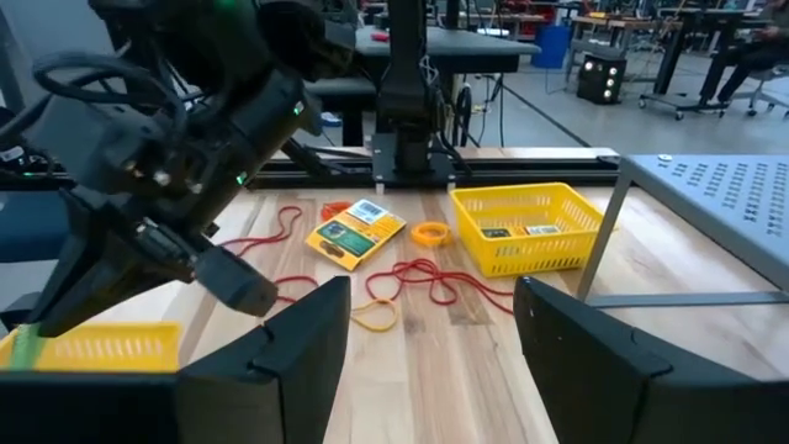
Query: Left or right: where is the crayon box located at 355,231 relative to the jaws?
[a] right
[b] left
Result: [b]
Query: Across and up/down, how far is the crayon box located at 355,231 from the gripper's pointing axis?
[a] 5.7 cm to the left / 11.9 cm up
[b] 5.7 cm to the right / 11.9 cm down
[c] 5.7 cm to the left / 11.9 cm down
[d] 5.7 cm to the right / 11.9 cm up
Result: [c]
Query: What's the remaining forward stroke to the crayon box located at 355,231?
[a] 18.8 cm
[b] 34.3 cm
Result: [b]
